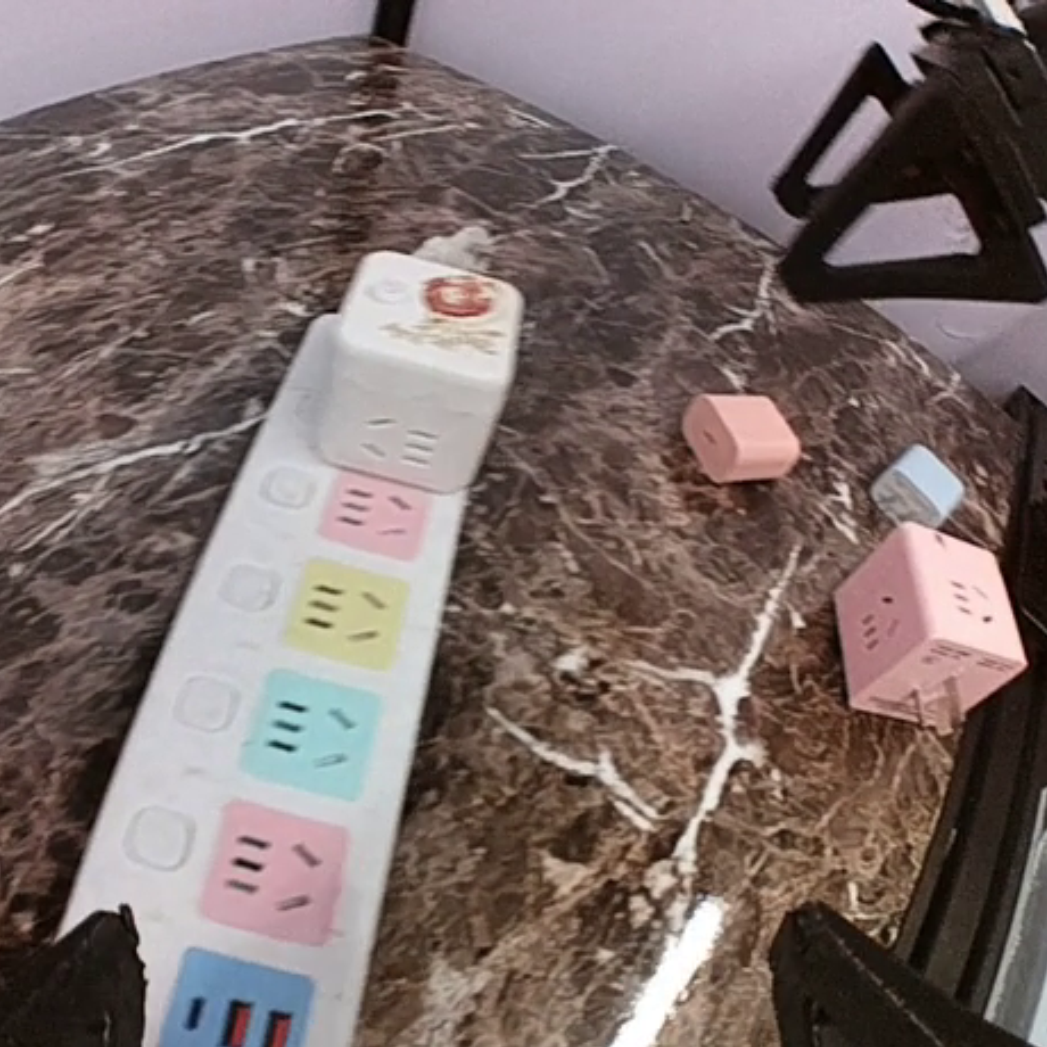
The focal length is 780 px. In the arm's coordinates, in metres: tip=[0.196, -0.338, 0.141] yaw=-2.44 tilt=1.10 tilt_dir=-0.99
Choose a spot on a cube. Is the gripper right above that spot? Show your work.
Cube: pixel (738, 438)
Where the gripper would land: (368, 1016)
Gap right in the picture ≈ 0.157 m
Gap up in the picture ≈ 0.237 m
Picture right, in the arm's axes = (cos(yaw), sin(yaw)) = (cos(-2.44), sin(-2.44)) = (-0.764, -0.645)
Picture up, in the arm's axes = (-sin(yaw), cos(yaw)) = (0.645, -0.764)
Move = gap right × picture right + gap up × picture up = 0.157 × (-0.764, -0.645) + 0.237 × (0.645, -0.764) = (0.033, -0.282) m
Target = tip + move = (0.196, -0.338) + (0.033, -0.282) = (0.229, -0.620) m
Distance to move = √(0.033² + (-0.282)²) = 0.284 m
Lined up (within 0.02 m)? 0.284 ≥ 0.02, so no
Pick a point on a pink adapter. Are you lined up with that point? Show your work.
Pink adapter: pixel (927, 620)
Where the gripper would land: (368, 1016)
Gap right in the picture ≈ 0.200 m
Gap up in the picture ≈ 0.123 m
Picture right, in the arm's axes = (cos(yaw), sin(yaw)) = (cos(-2.44), sin(-2.44)) = (-0.764, -0.645)
Picture up, in the arm's axes = (-sin(yaw), cos(yaw)) = (0.645, -0.764)
Move = gap right × picture right + gap up × picture up = 0.200 × (-0.764, -0.645) + 0.123 × (0.645, -0.764) = (-0.073, -0.223) m
Target = tip + move = (0.196, -0.338) + (-0.073, -0.223) = (0.123, -0.561) m
Distance to move = √((-0.073)² + (-0.223)²) = 0.235 m
Lined up (within 0.02 m)? 0.235 ≥ 0.02, so no
